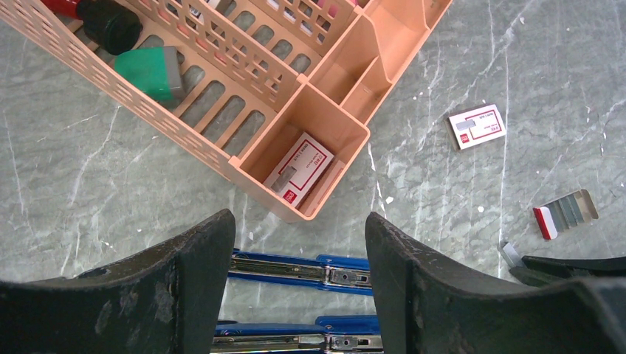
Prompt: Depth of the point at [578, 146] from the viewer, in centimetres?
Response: 40.5 centimetres

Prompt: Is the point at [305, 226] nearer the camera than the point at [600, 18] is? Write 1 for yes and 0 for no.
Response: 1

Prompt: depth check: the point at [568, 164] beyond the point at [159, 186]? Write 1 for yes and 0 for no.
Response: 1

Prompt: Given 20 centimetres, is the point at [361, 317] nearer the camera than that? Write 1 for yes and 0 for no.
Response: 0

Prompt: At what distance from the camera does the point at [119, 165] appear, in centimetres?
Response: 27.9 centimetres

